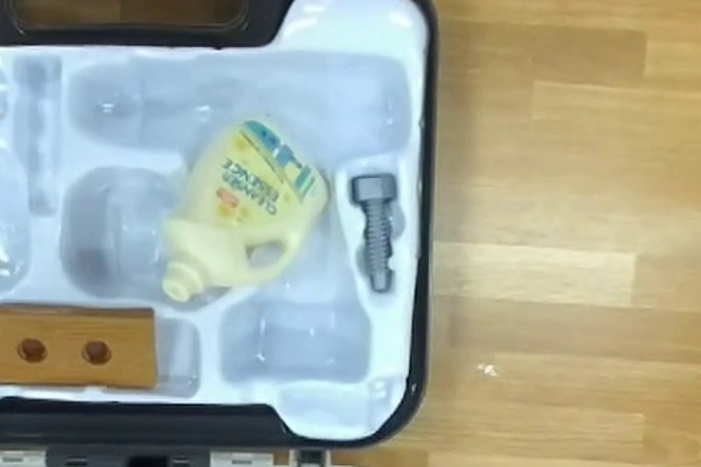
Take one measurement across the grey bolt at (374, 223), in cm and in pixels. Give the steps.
Real size ~ 5.4 cm
Endpoints: (374, 174), (374, 291)
Size in the image = 291 - 174 = 117 px
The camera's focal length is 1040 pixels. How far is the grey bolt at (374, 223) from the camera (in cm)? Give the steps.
Depth = focal length * real size / size in the image = 1040 * 5.4 / 117 = 48.0 cm
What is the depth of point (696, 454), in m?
0.55
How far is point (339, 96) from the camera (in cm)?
47.8
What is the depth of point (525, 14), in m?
0.52
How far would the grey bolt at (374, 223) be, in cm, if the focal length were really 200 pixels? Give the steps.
Depth = focal length * real size / size in the image = 200 * 5.4 / 117 = 9.2 cm
